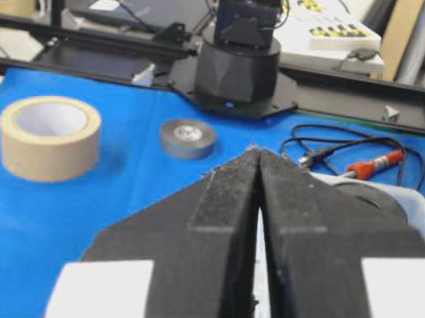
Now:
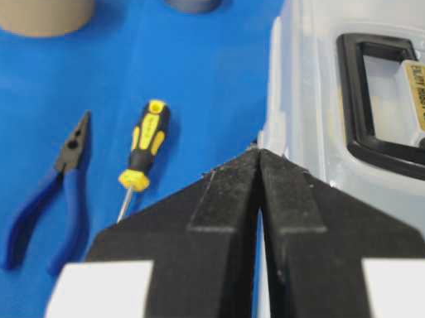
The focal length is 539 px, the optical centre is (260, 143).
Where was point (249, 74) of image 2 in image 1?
hidden
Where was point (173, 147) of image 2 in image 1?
hidden
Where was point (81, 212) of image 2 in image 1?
out of view
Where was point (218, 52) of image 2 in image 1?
hidden
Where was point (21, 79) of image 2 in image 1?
[27, 219]
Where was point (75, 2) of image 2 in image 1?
[82, 150]
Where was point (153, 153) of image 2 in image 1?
hidden
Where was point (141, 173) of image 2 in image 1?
hidden
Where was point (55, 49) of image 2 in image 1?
[60, 192]
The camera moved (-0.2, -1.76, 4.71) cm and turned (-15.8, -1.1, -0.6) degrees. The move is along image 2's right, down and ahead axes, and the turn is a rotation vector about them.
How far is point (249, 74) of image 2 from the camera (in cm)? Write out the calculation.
Match in image 1: hidden, so can't triangulate
Depth by eye ≈ 54.5 cm
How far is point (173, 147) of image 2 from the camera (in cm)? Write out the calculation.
Match in image 1: hidden, so can't triangulate
Depth by eye ≈ 46.1 cm
